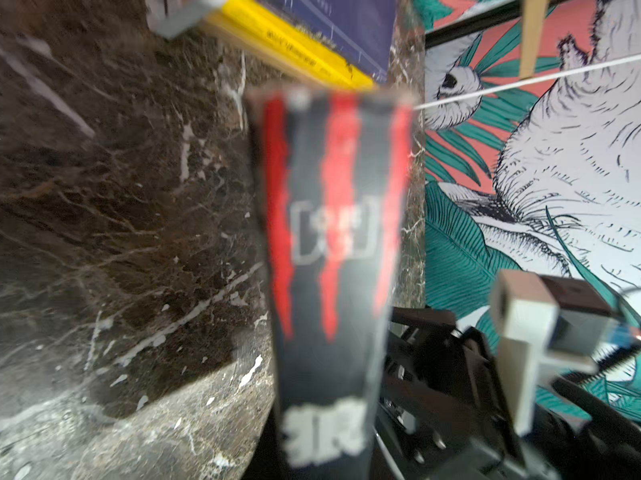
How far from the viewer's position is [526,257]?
2.286 feet

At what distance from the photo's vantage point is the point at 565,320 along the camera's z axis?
0.142m

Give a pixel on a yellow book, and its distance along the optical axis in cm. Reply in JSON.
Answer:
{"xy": [293, 53], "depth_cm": 22.0}

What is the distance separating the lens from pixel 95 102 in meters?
0.148

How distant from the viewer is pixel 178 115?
18.7cm

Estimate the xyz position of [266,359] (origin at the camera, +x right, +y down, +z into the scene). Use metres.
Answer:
(-0.054, 0.110, 0.269)

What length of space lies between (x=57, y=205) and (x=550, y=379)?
284 mm

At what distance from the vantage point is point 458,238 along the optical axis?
0.780 meters

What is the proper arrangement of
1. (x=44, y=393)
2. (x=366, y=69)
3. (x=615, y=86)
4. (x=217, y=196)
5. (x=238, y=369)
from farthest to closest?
1. (x=615, y=86)
2. (x=366, y=69)
3. (x=238, y=369)
4. (x=217, y=196)
5. (x=44, y=393)

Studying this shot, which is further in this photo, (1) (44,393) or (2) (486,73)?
(2) (486,73)

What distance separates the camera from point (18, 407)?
13.0 centimetres

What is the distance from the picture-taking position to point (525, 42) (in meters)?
0.214

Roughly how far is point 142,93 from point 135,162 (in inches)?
1.65

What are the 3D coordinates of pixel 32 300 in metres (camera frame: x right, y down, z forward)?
(-0.143, 0.028, 0.132)

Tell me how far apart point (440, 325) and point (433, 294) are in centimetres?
67.2

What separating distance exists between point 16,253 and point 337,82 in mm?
272

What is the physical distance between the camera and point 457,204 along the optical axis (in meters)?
0.772

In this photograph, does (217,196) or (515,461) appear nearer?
(515,461)
